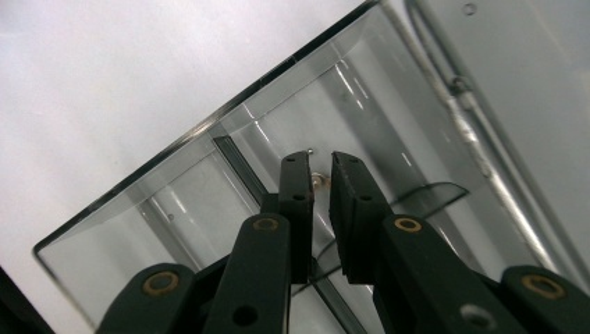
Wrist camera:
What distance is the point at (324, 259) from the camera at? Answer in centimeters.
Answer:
12.4 cm
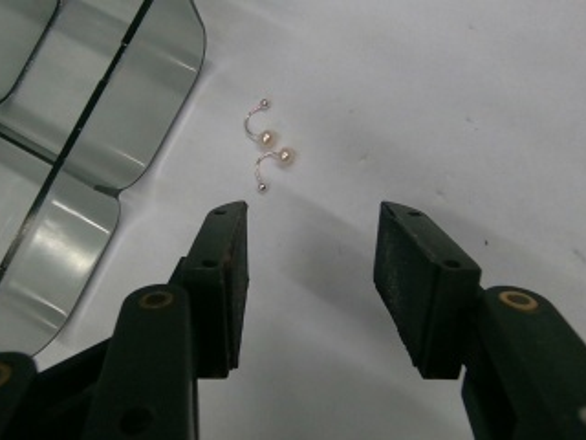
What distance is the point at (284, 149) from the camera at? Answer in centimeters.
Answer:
13.5 cm
